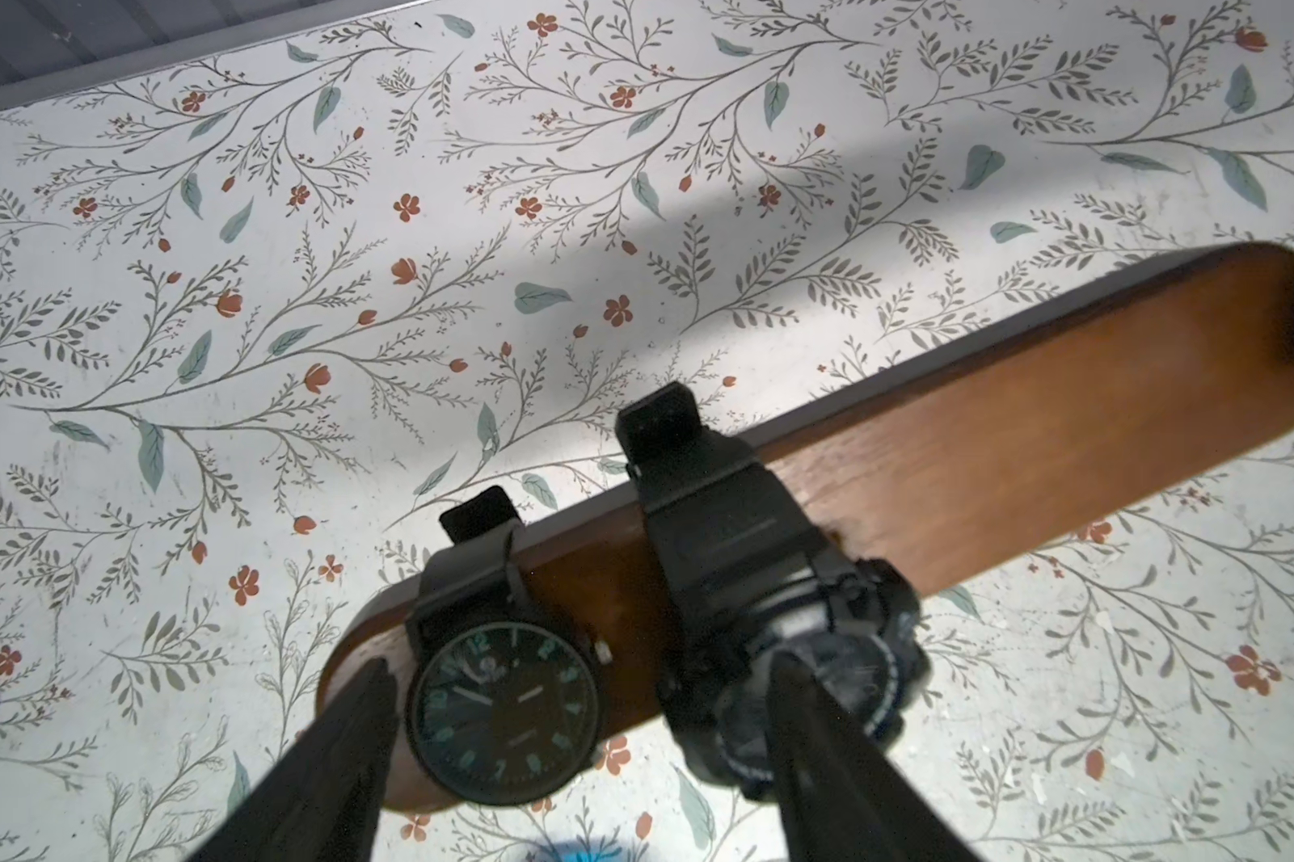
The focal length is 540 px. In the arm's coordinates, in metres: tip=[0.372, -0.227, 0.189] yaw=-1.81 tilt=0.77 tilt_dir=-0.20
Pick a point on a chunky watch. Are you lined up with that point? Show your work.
Chunky watch: at (767, 587)
Spot straight below the gripper: (572, 673)
Offset right in the picture: about 0.036 m
Offset up in the picture: about 0.014 m
Picture right, in the arm's axes = (cos(yaw), sin(yaw)) = (cos(-1.81), sin(-1.81)) = (-0.237, -0.972)
Picture up, in the arm's axes = (-sin(yaw), cos(yaw)) = (0.972, -0.237)
Move = offset right * picture right + offset up * picture up = 0.036 * (-0.237, -0.972) + 0.014 * (0.972, -0.237) = (0.005, -0.038) m
New position = tip + move = (0.372, -0.227) + (0.005, -0.038) = (0.377, -0.265) m
Distance to move = sqrt(0.005^2 + (-0.038)^2) = 0.038 m
Lined up (within 0.02 m)? 0.038 >= 0.02, so no
